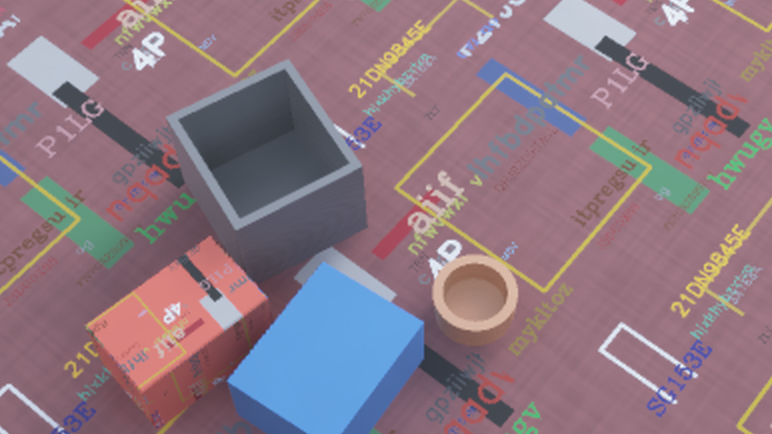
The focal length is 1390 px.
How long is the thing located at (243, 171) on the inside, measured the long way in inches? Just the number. 2.4
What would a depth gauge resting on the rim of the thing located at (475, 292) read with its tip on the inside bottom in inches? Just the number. 0.5
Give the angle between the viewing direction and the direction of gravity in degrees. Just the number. 30
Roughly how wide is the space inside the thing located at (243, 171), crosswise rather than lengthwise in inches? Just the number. 2.2
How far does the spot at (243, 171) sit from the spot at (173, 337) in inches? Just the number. 4.6
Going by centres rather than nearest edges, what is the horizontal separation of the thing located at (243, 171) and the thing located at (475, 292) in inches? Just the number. 4.4
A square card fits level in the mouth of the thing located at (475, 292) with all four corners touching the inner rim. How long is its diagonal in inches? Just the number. 1.2
